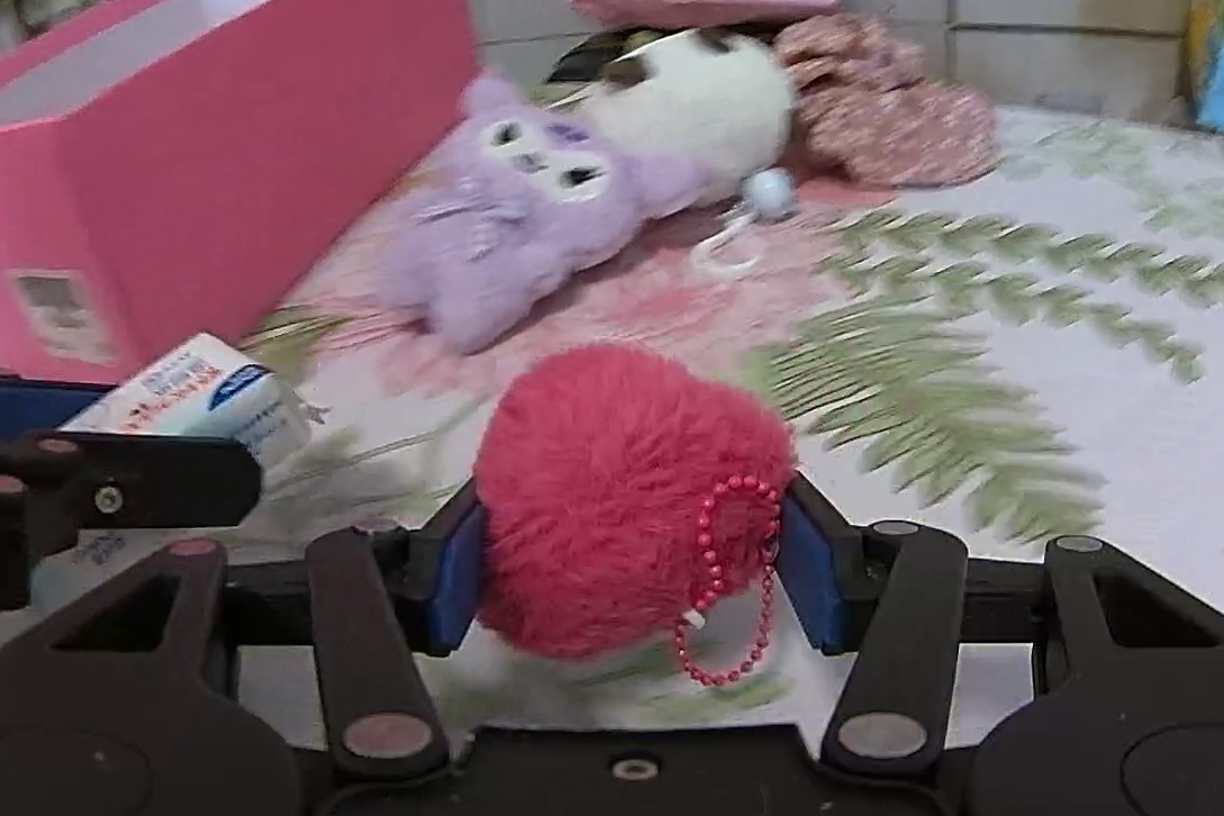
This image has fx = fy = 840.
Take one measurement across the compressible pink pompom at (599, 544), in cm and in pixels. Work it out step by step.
Actual span ≈ 5.2 cm
Opposite edges: (552, 656), (676, 365)
Apparent span = √((676 - 552)² + (656 - 365)²) = 316 px
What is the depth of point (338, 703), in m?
0.06
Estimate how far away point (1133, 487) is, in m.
0.19
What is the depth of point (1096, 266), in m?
0.27
